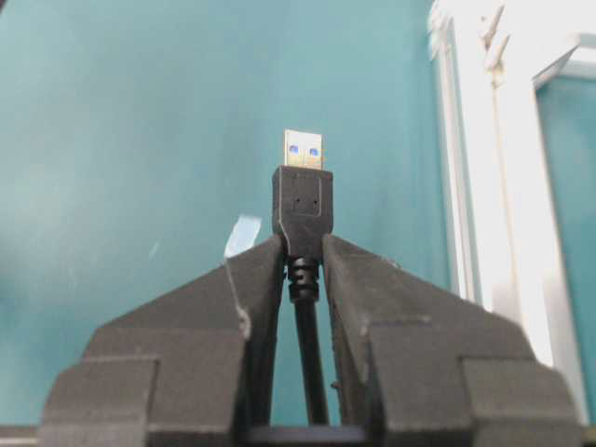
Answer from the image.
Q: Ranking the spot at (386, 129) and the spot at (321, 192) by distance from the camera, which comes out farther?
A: The spot at (386, 129).
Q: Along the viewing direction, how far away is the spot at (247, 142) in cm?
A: 24.8cm.
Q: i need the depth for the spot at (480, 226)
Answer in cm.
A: 21.5cm.
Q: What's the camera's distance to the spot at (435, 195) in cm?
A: 24.5cm.
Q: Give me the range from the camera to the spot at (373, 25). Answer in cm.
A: 29.0cm.
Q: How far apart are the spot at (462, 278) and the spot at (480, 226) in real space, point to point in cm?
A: 2.0cm.
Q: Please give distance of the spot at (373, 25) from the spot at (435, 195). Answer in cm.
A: 9.7cm.
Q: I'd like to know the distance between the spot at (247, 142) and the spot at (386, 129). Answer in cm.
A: 6.0cm.
